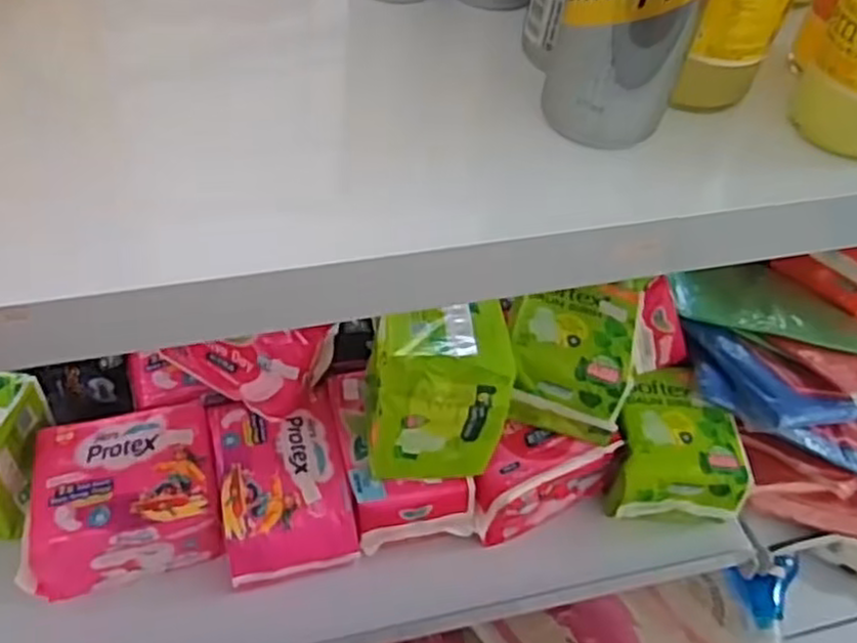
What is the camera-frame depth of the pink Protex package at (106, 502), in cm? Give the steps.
Edges: (23, 531), (221, 531)
Real size across the line of sight ≈ 14.9 cm
Size in the image = 221 − 23 = 198 px
Focal length ≈ 740 px
Depth = focal length × real size / size in the image = 740 × 14.9 / 198 = 55.7 cm
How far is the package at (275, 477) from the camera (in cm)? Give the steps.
Edges: (231, 405), (258, 585)
Real size across the line of sight ≈ 13.8 cm
Size in the image = √((258 − 231)² + (585 − 405)²) = 182 px
Depth = focal length × real size / size in the image = 740 × 13.8 / 182 = 56.1 cm
